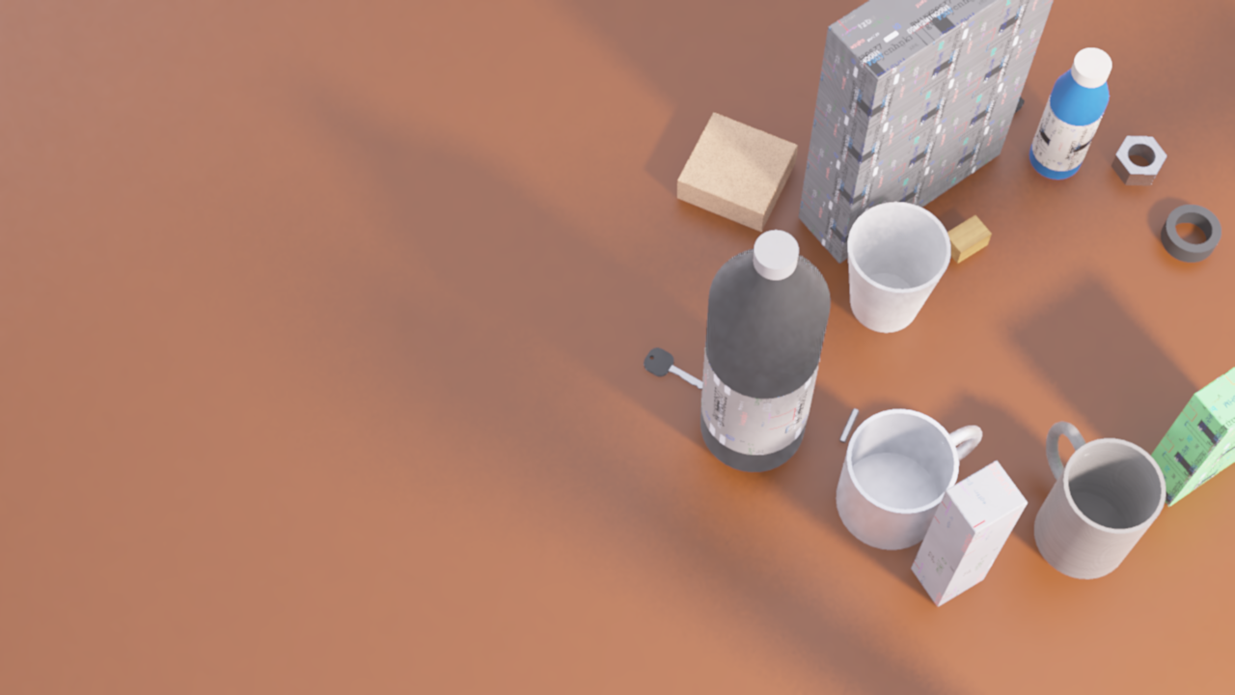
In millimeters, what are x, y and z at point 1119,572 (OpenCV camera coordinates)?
(406, 182, 1418)

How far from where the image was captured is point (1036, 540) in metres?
1.427

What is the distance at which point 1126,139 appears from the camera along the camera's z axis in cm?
156.4

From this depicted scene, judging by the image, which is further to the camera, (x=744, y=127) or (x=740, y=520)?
(x=744, y=127)

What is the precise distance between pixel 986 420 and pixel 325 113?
2.153ft

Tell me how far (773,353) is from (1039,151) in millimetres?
440

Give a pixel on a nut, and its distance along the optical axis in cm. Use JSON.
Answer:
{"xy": [1141, 150], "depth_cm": 157.1}

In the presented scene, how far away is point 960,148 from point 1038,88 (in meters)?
0.158

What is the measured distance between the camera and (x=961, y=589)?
4.593ft

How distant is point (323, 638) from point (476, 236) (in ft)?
1.250

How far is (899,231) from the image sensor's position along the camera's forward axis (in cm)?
147.7

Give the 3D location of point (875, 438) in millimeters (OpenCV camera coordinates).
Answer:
(210, 74, 1426)

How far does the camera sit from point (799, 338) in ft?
4.083

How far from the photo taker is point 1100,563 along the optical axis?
1379 mm

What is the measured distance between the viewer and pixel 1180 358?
1.496 meters

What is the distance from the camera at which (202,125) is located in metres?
1.611

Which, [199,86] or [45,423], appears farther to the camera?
[199,86]

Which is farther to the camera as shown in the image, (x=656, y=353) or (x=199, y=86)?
(x=199, y=86)
